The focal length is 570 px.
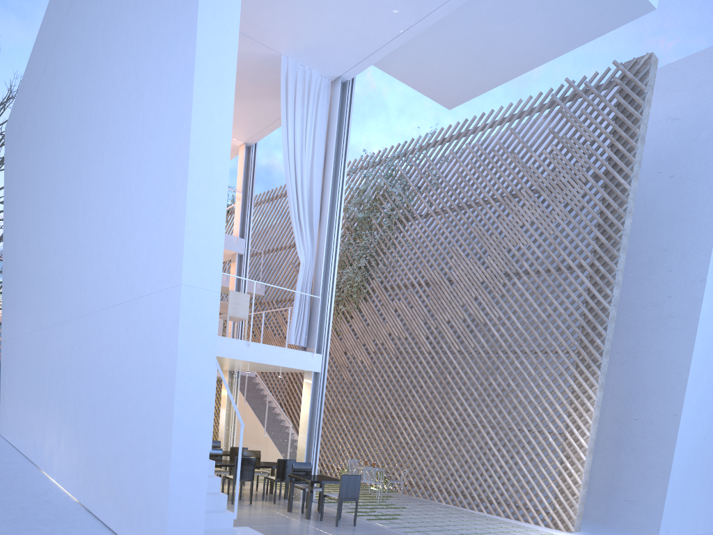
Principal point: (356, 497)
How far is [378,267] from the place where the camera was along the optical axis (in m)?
6.97

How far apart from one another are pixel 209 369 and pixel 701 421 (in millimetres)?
5223

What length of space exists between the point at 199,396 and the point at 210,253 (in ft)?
2.18

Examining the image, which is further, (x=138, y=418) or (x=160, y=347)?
(x=138, y=418)

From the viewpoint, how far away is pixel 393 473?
710 cm

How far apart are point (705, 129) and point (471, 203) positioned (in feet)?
7.25

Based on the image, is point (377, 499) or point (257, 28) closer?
point (257, 28)

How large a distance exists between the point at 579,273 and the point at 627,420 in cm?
164

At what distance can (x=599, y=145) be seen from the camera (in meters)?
5.18

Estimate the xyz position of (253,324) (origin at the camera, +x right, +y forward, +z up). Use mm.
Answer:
(-1662, 9273, 2799)

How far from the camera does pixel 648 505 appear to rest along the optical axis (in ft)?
19.1

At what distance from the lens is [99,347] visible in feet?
12.6

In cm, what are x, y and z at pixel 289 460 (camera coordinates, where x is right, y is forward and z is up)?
(-61, 518, 34)

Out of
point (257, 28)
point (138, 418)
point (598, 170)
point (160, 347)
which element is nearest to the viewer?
point (160, 347)

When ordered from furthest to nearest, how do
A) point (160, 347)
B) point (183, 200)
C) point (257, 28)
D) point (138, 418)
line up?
1. point (257, 28)
2. point (138, 418)
3. point (160, 347)
4. point (183, 200)

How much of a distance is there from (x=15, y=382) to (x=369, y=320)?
180 inches

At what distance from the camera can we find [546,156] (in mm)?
5493

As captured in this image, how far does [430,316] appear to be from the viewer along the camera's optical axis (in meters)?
6.56

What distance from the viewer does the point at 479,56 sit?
481 centimetres

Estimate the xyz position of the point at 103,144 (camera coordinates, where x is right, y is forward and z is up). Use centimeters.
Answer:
(-166, 375, 231)

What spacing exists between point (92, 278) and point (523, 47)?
3890mm

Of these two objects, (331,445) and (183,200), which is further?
(331,445)

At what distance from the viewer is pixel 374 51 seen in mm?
4552
